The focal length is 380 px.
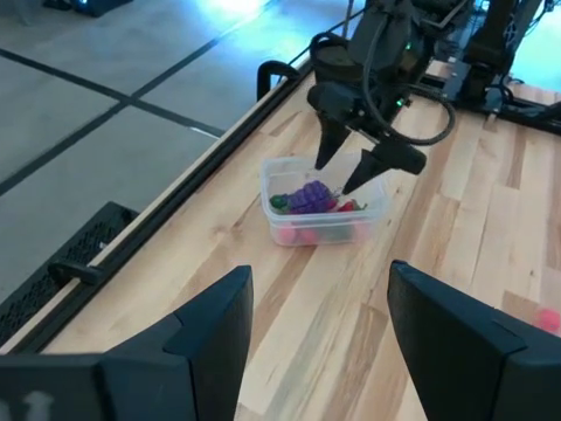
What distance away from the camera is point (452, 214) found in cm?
62.7

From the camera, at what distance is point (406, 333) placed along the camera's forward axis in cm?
9.1

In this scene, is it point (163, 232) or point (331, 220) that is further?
point (163, 232)

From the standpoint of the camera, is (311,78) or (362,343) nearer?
(362,343)

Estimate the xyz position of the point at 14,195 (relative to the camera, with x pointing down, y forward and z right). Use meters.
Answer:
(-0.067, 1.736, -1.225)

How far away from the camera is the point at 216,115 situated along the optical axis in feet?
7.312

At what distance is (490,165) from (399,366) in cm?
46.0

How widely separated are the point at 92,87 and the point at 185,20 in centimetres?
117.0

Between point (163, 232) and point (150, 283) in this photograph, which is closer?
point (150, 283)

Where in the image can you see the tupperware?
(321, 205)

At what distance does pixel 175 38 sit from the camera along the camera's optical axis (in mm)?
2929

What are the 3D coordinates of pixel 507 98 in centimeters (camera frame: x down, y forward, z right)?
(-24.9, 83.8, 50.8)

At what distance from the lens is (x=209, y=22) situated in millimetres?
3142

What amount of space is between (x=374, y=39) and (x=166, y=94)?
7.215 ft

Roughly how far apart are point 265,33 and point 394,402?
10.171 feet

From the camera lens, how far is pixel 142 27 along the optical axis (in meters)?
3.042

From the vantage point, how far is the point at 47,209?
5.531ft

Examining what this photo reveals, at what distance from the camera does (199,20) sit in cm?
317.1
